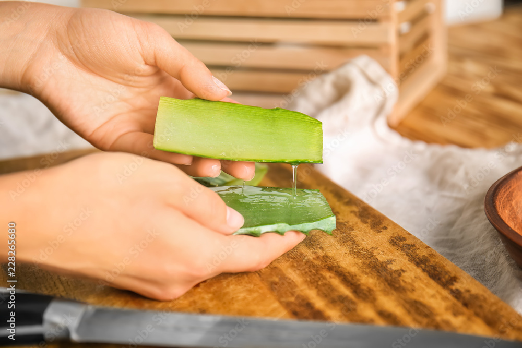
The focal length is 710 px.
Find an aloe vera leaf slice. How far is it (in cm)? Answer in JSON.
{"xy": [237, 132], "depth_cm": 44.7}
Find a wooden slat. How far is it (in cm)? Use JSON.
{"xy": [274, 31], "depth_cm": 78.5}
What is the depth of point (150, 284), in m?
0.40
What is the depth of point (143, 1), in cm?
83.0
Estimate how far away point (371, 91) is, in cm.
63.2
